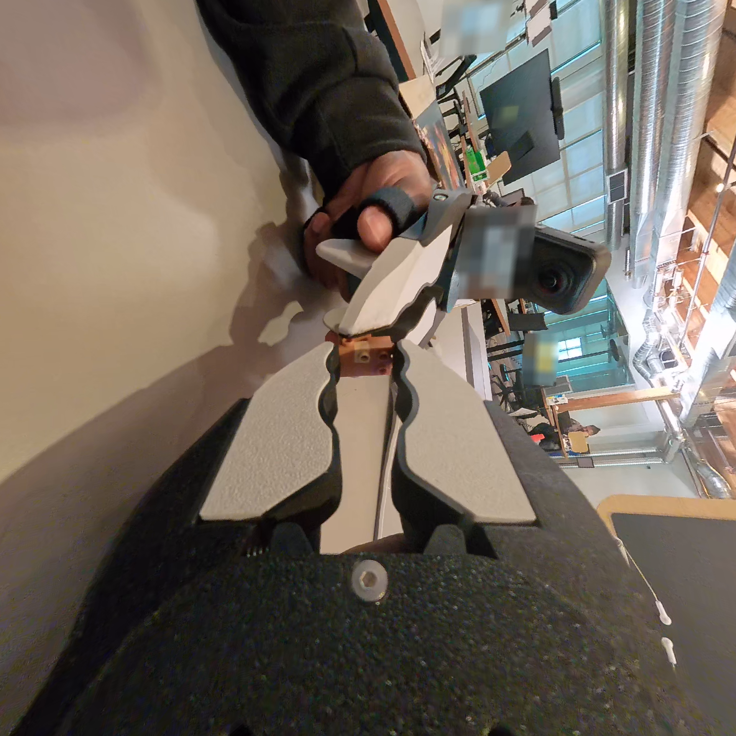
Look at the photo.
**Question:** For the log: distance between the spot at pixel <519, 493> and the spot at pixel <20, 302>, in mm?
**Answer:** 161 millimeters

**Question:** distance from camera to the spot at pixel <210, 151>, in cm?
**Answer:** 18.4 centimeters

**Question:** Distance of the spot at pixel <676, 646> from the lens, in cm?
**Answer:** 38.1 centimeters

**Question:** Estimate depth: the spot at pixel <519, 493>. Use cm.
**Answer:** 6.8 centimeters

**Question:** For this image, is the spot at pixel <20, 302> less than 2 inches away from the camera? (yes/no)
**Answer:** no

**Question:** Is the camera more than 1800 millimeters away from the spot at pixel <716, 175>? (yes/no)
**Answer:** yes

